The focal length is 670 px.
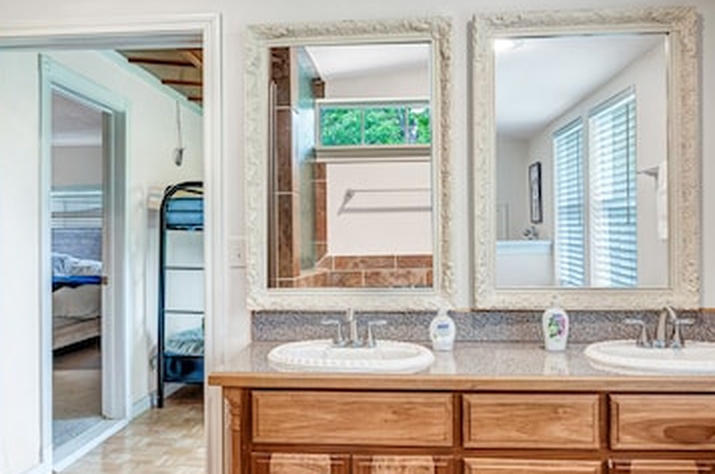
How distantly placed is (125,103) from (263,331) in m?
2.41

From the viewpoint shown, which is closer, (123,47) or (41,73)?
(123,47)

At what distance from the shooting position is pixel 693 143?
239cm

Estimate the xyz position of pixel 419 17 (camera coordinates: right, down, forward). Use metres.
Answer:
(0.22, -0.80, 2.47)

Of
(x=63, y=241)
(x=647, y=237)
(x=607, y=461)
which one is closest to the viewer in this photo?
(x=607, y=461)

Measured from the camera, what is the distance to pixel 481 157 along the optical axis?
7.96ft

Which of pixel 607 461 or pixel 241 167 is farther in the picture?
pixel 241 167

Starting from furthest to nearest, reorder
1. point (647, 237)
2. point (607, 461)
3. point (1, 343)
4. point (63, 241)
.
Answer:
point (63, 241) > point (1, 343) > point (647, 237) > point (607, 461)

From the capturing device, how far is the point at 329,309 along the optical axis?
8.04ft

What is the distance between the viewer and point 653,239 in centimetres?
242

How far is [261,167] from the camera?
2.47 metres

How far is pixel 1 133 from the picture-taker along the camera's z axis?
9.54ft

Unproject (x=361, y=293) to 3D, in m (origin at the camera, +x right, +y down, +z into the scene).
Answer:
(0.01, 0.21, 2.45)

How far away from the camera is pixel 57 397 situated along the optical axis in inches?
193

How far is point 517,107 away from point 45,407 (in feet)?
8.57

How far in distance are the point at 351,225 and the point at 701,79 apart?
1353 mm

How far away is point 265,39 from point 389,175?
685mm

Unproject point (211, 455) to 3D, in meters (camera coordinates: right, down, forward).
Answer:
(-0.55, 0.82, 2.47)

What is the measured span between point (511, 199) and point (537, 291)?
347 millimetres

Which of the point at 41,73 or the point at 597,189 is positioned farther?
the point at 41,73

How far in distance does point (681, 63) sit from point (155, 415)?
373 centimetres

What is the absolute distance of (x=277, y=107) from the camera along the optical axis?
2.50 m

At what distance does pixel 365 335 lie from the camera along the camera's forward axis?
94.7 inches
